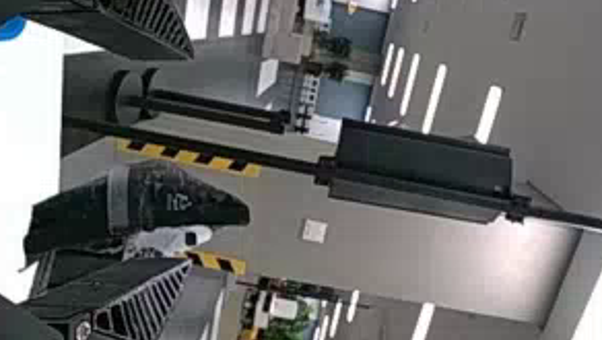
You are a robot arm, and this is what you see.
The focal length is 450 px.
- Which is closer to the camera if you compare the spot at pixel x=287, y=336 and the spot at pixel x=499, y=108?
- Should be the spot at pixel x=499, y=108.
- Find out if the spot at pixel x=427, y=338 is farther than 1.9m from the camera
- yes
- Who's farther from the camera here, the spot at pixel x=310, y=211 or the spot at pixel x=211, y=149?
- That's the spot at pixel x=310, y=211.
